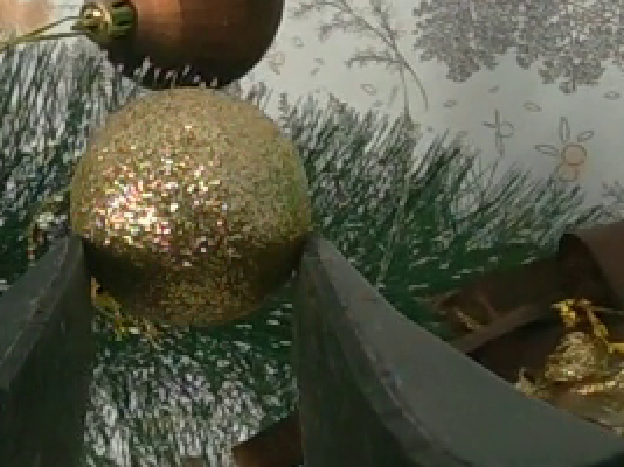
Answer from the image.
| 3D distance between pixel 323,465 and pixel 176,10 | 0.11 m |
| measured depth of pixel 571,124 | 0.40 m |
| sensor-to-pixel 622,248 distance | 0.19 m |
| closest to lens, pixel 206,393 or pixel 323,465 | pixel 323,465 |
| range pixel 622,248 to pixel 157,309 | 0.10 m |
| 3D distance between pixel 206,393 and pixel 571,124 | 0.25 m |
